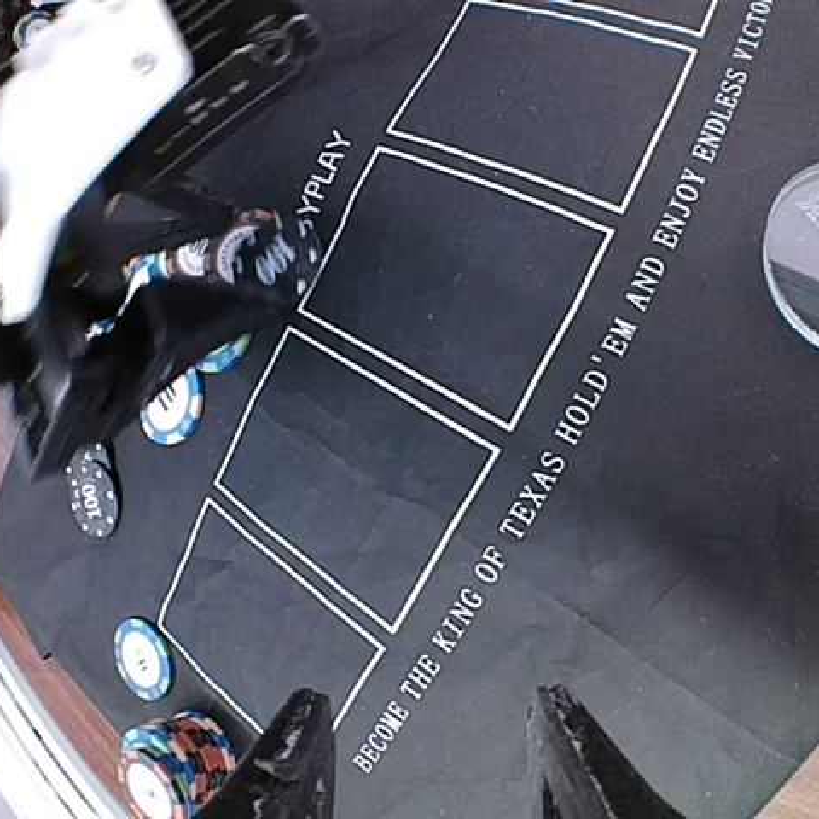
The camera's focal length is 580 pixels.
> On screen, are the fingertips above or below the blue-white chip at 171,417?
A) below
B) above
A
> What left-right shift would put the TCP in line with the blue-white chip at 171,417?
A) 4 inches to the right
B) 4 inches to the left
B
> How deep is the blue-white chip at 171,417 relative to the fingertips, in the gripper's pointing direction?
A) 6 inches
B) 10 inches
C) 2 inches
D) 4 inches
A
